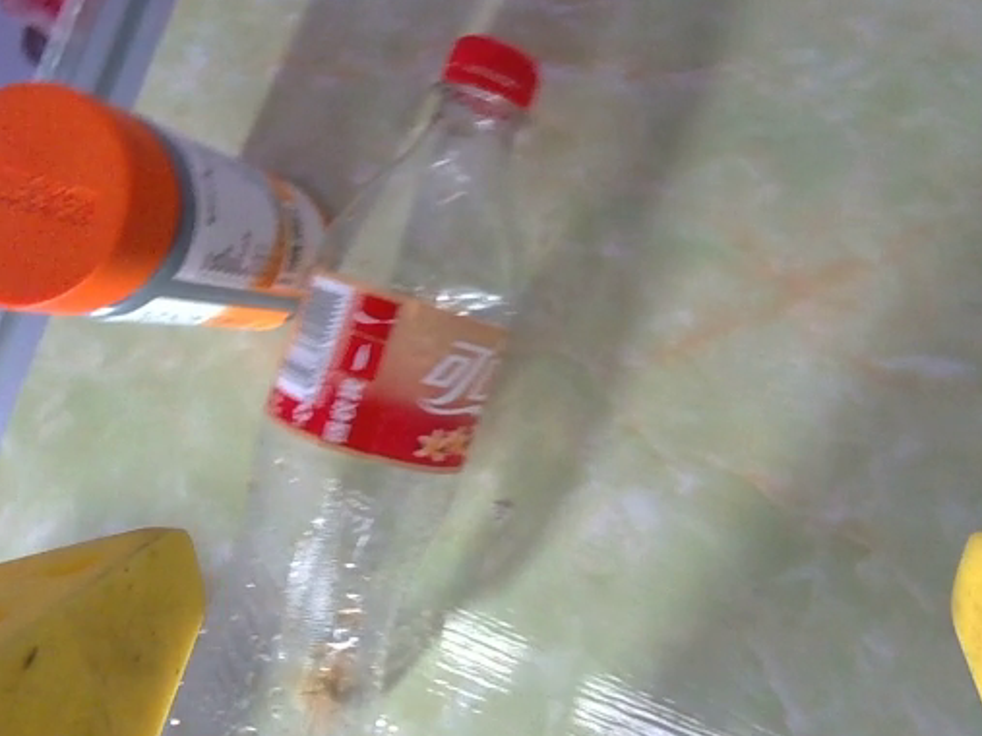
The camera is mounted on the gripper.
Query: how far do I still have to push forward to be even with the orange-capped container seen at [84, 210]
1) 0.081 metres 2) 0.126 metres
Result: 1
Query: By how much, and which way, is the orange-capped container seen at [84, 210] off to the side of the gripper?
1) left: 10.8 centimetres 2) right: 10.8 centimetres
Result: 1
